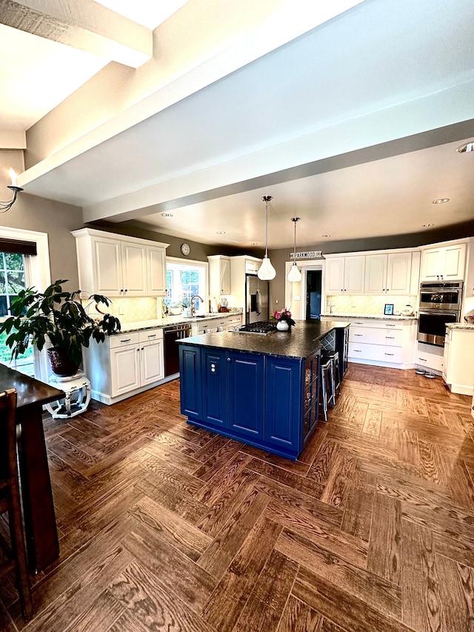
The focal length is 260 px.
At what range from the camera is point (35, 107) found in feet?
7.10

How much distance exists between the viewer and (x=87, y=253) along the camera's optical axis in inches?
131

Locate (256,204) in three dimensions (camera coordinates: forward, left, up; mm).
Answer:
(3309, -251, 1428)

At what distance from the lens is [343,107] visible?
160cm

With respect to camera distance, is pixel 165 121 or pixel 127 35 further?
pixel 165 121

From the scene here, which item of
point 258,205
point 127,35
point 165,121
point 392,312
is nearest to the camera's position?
point 127,35

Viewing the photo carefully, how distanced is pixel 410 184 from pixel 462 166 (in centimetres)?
45

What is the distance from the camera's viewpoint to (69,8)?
1.22 m

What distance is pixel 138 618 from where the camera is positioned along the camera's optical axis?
45.7 inches

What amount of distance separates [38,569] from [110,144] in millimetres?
2743

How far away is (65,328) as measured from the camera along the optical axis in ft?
9.07

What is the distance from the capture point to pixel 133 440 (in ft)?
8.41

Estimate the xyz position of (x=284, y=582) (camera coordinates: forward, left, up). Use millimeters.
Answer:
(1312, -238, -1350)

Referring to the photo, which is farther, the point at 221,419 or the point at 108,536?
the point at 221,419

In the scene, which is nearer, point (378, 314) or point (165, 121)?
point (165, 121)

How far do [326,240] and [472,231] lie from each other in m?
2.53

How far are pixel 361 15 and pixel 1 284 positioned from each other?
145 inches

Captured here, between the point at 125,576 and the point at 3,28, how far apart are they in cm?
305

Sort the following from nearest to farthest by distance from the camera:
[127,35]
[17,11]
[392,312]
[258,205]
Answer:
[17,11], [127,35], [258,205], [392,312]

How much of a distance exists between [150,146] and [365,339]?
16.2 feet

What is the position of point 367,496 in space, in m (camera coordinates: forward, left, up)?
(1.88, -0.95, -1.31)

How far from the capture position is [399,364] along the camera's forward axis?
496 cm

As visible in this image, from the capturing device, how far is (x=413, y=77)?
1.37m
